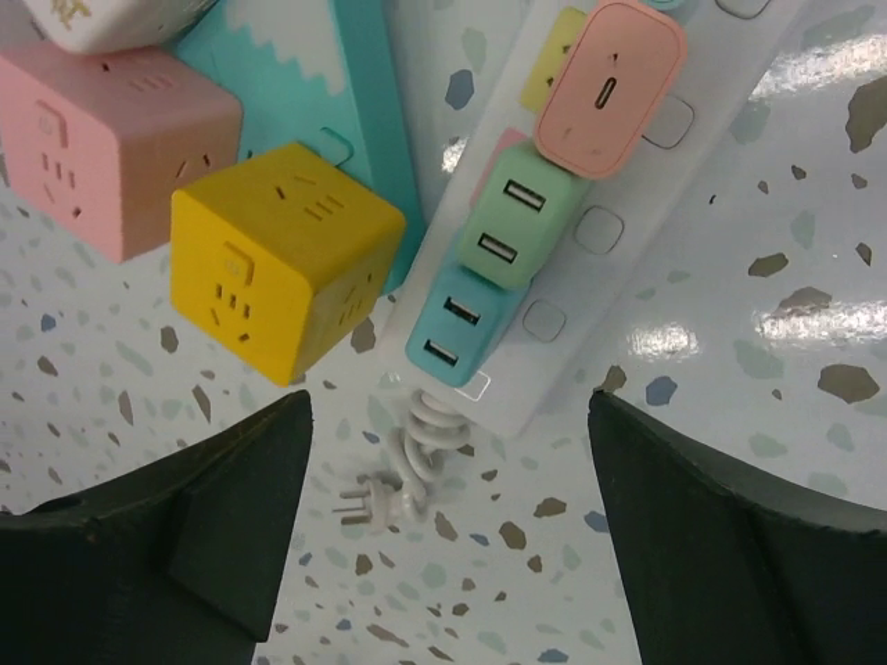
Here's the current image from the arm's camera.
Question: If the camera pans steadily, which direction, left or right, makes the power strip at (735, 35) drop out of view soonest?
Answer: Left

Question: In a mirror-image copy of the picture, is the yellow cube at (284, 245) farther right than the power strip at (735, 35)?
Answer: Yes

